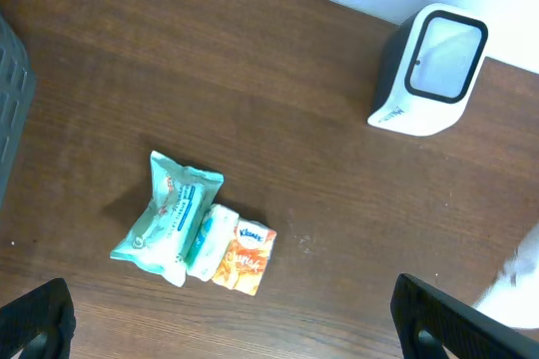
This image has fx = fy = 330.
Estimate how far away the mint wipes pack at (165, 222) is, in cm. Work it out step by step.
Real span ≈ 11.7 cm
Opposite edges: (146, 270), (188, 166)
Apparent span = √((188 - 146)² + (270 - 166)²) = 112 px
Distance = focal length · real span / apparent span = 330 · 11.7 / 112 = 34.5 cm
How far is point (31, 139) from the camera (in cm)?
35.2
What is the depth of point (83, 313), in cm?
34.8
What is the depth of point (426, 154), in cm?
41.7
